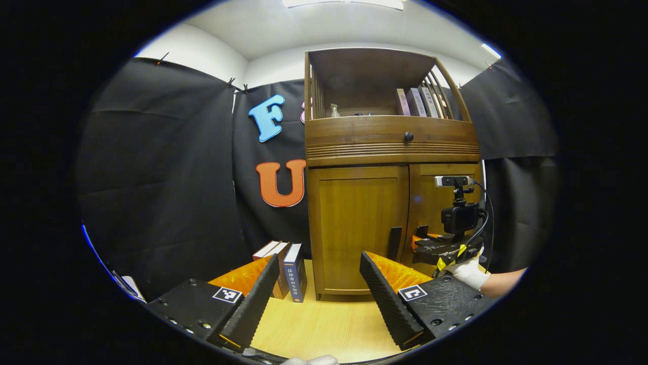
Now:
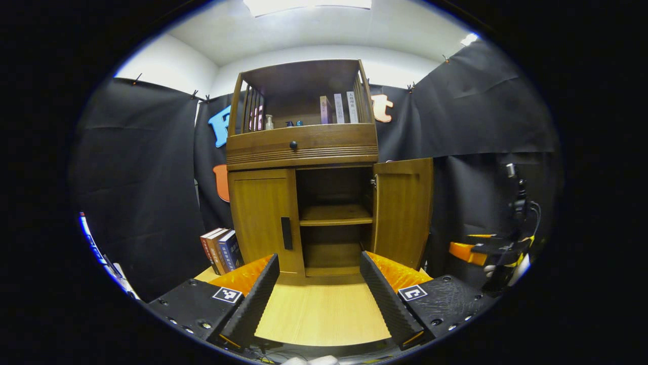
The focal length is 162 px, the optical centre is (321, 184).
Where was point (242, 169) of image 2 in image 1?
[333, 164]
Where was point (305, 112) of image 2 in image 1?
[373, 105]
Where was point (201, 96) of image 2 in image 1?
[237, 85]
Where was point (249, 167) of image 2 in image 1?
[343, 162]
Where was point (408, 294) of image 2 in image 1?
on the gripper
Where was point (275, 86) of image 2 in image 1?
[343, 72]
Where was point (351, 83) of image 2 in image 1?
[421, 79]
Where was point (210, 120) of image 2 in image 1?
[251, 112]
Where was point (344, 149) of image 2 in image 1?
[454, 147]
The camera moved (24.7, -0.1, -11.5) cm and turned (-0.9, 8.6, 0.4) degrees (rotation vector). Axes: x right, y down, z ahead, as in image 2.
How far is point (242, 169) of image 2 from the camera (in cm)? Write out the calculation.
Same point in image 1: (333, 164)
Lens distortion: too large to triangulate
Depth ≈ 51.5 cm
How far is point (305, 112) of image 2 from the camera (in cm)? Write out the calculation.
Same point in image 1: (373, 105)
Lens distortion: too large to triangulate
Depth ≈ 85.1 cm
